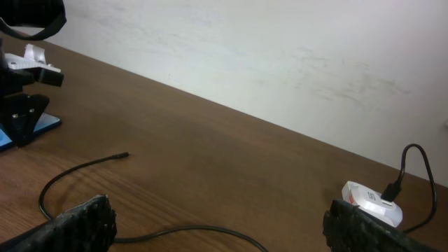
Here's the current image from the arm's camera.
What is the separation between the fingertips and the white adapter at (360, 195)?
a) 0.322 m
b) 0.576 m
a) 0.322 m
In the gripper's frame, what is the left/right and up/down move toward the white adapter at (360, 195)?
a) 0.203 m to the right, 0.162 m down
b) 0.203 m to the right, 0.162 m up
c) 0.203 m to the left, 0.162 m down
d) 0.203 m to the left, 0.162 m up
a) 0.203 m to the right, 0.162 m down
